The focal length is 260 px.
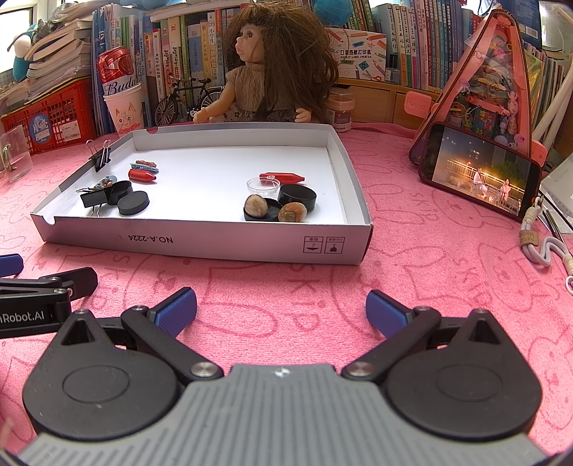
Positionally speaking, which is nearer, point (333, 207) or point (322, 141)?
point (333, 207)

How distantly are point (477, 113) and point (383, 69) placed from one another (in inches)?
8.84

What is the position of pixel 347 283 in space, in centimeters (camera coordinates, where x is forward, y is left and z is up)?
(17.4, -4.3, -3.7)

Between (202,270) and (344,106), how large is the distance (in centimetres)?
36.0

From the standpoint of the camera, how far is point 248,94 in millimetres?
385

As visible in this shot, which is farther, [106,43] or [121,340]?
[106,43]

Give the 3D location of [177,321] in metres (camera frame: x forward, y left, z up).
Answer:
(0.104, 0.046, -0.040)

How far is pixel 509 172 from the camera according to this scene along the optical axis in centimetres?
23.3

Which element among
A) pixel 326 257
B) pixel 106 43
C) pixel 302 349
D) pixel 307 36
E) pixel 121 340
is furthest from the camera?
pixel 106 43

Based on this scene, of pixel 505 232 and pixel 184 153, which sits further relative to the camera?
pixel 184 153

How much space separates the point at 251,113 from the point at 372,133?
0.215m

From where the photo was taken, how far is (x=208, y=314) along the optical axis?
151 mm

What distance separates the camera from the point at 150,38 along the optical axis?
39.3cm

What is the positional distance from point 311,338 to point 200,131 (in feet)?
1.046

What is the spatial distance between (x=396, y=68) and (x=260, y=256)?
0.457m

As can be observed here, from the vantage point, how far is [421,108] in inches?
12.42

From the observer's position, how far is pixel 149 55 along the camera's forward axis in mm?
414

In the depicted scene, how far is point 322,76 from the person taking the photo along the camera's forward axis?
13.17 inches

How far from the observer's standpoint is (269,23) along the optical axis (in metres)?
0.290

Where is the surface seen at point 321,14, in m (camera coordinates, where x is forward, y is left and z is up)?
(0.363, -0.069, 0.385)

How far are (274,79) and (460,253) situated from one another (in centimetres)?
32.5

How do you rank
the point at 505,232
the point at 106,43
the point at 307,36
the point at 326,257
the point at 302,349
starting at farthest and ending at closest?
1. the point at 106,43
2. the point at 307,36
3. the point at 505,232
4. the point at 326,257
5. the point at 302,349

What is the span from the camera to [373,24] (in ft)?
1.319
